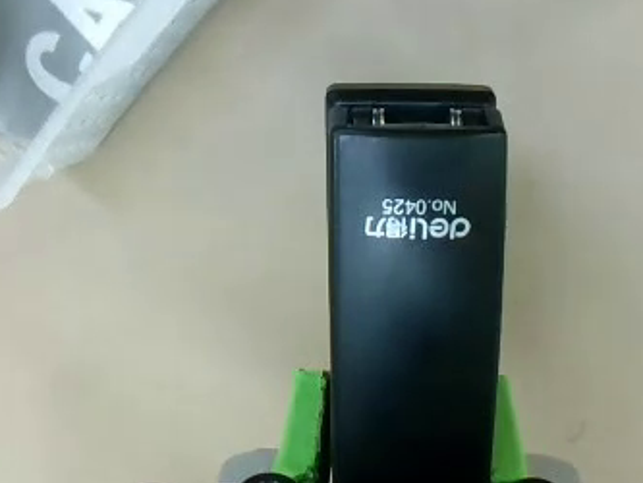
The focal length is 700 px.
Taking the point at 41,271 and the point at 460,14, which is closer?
the point at 460,14

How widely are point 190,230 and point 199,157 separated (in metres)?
0.031

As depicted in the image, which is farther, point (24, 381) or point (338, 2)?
point (24, 381)

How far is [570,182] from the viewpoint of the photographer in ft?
0.874

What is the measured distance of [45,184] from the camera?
296 mm

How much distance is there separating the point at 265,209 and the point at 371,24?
8.6cm

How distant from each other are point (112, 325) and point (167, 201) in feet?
0.208

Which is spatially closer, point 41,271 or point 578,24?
point 578,24

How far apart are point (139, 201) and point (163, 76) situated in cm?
5.4

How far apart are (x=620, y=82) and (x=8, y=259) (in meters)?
0.281

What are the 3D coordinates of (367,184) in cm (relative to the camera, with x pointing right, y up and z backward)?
(0.7, 0.8, -10.0)

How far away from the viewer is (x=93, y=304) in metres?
0.303

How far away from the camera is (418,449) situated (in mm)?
108

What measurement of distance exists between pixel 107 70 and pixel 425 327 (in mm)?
152

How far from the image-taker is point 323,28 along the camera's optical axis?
0.268 m

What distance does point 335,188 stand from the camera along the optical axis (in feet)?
0.330

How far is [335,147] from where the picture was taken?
0.327 ft

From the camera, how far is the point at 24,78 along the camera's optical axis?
0.224 metres

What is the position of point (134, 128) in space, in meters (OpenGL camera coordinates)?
(-0.080, 0.047, -0.286)

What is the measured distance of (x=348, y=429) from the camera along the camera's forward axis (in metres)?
0.109

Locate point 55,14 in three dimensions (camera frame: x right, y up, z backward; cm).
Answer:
(-9.5, 7.9, -22.5)
